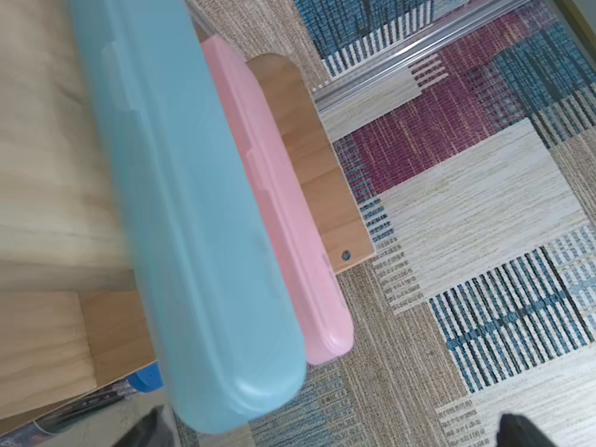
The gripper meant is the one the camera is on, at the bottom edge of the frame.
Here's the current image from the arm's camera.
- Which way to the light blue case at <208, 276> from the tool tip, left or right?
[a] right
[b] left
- b
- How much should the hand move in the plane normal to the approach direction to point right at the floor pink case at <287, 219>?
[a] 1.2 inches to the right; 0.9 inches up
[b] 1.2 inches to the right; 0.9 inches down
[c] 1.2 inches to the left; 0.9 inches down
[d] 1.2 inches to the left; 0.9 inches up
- c
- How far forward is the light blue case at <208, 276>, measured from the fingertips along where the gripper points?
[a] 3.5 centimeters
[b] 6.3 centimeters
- a
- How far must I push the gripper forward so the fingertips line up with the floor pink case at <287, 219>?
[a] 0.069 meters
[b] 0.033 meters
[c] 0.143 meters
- c
